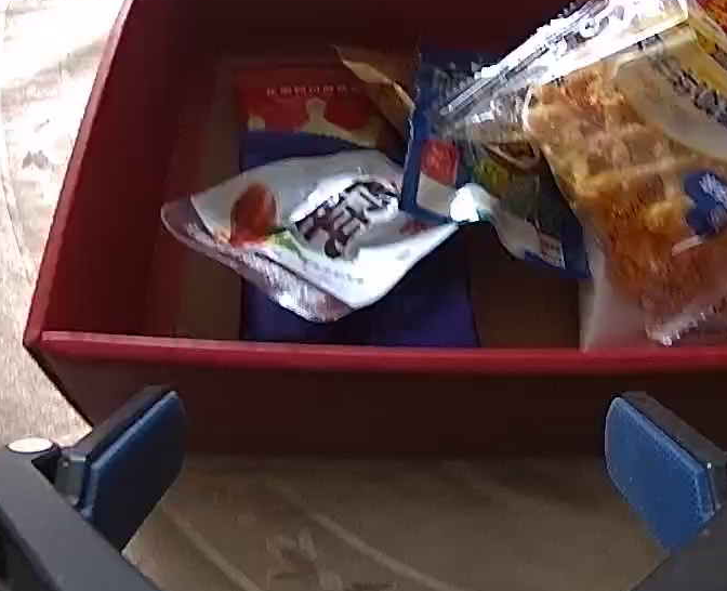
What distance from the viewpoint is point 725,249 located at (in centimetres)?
19.4

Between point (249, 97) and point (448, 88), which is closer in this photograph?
point (448, 88)

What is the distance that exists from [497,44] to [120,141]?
160 millimetres

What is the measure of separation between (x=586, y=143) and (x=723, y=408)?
0.272ft

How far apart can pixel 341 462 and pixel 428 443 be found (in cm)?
2.9

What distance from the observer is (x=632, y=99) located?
8.25 inches

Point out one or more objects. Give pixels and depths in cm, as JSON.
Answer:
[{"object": "red box", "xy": [279, 364], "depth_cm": 17.9}]

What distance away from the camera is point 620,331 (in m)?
0.216

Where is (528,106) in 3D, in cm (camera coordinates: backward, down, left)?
(-22.7, -5.5, -4.8)

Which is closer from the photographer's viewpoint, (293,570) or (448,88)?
(293,570)

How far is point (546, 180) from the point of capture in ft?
0.801

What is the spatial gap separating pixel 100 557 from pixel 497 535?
169 millimetres

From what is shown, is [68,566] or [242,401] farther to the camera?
[242,401]

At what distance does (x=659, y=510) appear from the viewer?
0.112 m

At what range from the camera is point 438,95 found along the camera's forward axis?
0.829 ft

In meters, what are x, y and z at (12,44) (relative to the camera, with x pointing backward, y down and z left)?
(-0.322, -0.108, 0.158)

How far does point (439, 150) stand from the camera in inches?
9.52

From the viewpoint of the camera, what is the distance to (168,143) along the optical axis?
10.98 inches
